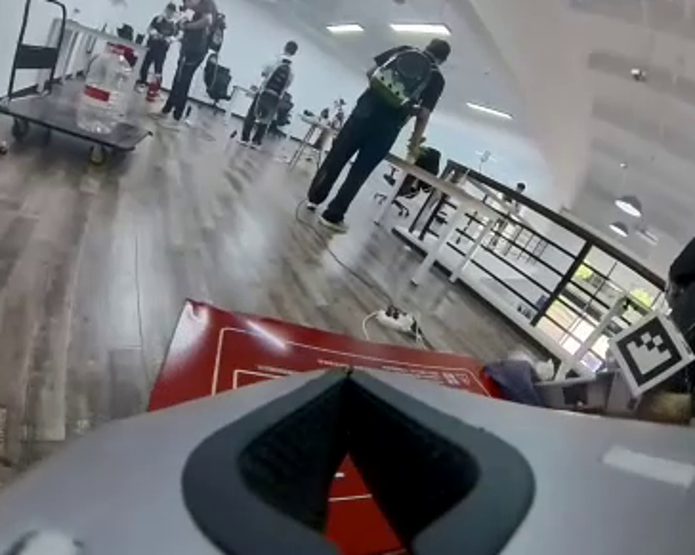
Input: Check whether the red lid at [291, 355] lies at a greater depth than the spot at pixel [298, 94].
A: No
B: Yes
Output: A
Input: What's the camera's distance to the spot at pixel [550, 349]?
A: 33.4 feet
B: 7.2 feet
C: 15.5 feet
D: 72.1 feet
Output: B
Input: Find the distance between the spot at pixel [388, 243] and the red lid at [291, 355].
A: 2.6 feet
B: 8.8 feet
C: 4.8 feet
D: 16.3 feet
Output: B
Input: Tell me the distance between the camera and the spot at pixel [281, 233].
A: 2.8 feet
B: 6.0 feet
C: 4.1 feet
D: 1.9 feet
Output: B
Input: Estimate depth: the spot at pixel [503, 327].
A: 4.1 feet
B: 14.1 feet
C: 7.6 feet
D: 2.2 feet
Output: C
